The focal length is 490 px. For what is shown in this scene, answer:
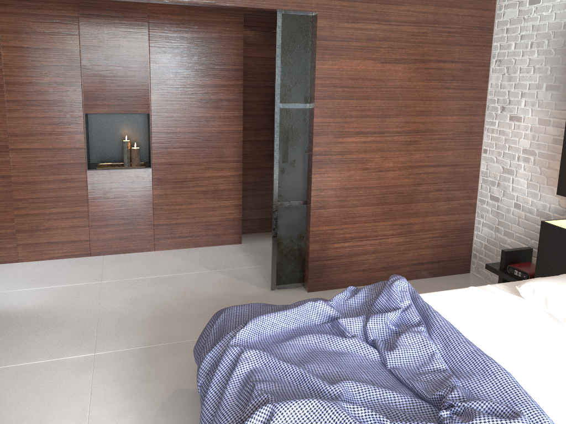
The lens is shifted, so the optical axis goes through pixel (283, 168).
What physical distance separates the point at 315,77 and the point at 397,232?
56.6 inches

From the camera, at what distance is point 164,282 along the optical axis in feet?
12.9

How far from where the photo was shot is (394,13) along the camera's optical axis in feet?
11.8

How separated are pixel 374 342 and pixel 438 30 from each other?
2.56 metres

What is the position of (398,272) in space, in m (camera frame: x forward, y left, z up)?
(4.03, -0.95, -0.86)

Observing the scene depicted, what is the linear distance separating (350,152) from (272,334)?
1.84 metres

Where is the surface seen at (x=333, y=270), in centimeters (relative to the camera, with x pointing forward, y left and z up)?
(383, -39, -80)

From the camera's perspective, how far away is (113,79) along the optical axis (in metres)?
4.23

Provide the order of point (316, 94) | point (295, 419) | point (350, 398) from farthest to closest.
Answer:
point (316, 94)
point (350, 398)
point (295, 419)

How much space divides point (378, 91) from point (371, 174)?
0.63 m

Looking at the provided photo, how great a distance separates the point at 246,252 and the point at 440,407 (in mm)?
3111

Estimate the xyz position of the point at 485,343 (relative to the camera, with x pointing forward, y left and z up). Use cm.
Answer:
(229, -95, -82)

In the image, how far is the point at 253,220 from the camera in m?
5.18

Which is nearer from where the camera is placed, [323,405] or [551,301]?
[323,405]

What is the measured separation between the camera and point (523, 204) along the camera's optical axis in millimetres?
3669

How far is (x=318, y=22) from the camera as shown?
135 inches

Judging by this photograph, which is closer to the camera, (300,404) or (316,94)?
(300,404)

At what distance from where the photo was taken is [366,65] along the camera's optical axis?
3604 millimetres

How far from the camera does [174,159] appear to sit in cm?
451

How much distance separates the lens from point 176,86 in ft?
14.4

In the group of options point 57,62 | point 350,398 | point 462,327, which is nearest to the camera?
point 350,398

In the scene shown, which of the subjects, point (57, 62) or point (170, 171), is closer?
point (57, 62)

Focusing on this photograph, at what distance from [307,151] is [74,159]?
2.08 meters
